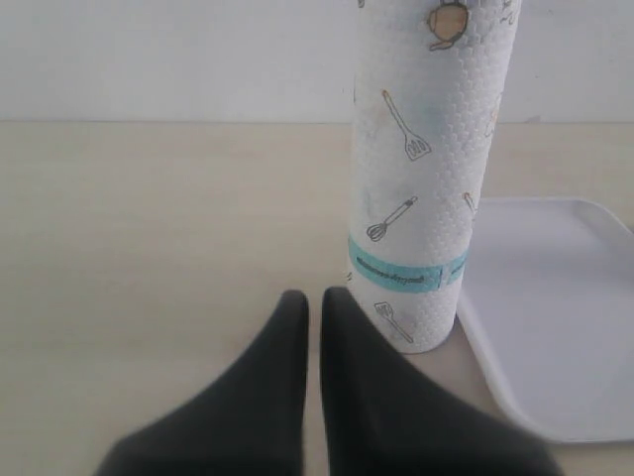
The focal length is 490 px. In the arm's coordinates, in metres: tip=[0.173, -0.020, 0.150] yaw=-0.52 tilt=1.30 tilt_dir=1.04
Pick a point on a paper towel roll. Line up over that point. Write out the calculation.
Paper towel roll: at (427, 178)
Where the gripper would land: below the picture
Gap right in the picture ≈ 0.060 m
Gap up in the picture ≈ 0.146 m
Picture right, in the arm's axes = (cos(yaw), sin(yaw)) = (cos(-0.52), sin(-0.52)) = (0.868, -0.497)
Picture up, in the arm's axes = (-sin(yaw), cos(yaw)) = (0.497, 0.868)
Move = gap right × picture right + gap up × picture up = 0.060 × (0.868, -0.497) + 0.146 × (0.497, 0.868) = (0.125, 0.097) m
Target = tip + move = (0.173, -0.020) + (0.125, 0.097) = (0.298, 0.077) m
Length of the move = √(0.125² + 0.097²) = 0.158 m
Lined up before moving (within 0.02 m)? 0.158 ≥ 0.02, so no
